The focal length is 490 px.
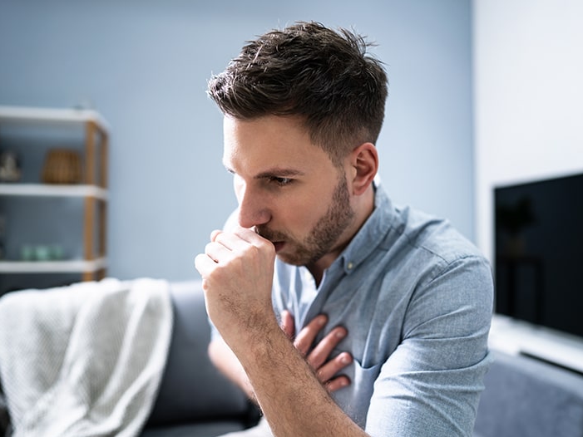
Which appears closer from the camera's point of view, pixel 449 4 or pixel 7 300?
pixel 7 300

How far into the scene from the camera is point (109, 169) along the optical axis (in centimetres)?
295

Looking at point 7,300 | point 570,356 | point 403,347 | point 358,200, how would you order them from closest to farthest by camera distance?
1. point 403,347
2. point 358,200
3. point 7,300
4. point 570,356

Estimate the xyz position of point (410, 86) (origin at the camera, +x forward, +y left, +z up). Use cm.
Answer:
(327, -80, 88)

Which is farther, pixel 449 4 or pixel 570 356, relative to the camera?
pixel 449 4

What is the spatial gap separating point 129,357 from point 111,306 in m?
0.18

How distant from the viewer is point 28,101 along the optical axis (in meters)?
2.87

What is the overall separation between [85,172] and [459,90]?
247 centimetres

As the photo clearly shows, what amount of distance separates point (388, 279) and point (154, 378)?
93 cm

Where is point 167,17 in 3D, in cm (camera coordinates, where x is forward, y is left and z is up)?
(301, 76, 124)

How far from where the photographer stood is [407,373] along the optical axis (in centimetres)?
78

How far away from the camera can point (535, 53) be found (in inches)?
101

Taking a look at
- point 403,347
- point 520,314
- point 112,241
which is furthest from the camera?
point 112,241

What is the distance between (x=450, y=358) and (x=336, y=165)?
39 centimetres

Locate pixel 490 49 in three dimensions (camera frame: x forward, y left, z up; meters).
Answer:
(3.06, -1.25, 1.06)

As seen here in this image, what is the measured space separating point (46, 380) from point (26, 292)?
12.5 inches

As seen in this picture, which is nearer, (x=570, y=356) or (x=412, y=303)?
(x=412, y=303)

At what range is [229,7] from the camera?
3.08m

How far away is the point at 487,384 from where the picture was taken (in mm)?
1606

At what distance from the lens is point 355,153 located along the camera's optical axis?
931 millimetres

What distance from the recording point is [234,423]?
1632 millimetres

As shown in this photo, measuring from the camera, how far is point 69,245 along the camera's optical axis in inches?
114

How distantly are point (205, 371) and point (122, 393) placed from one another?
26cm
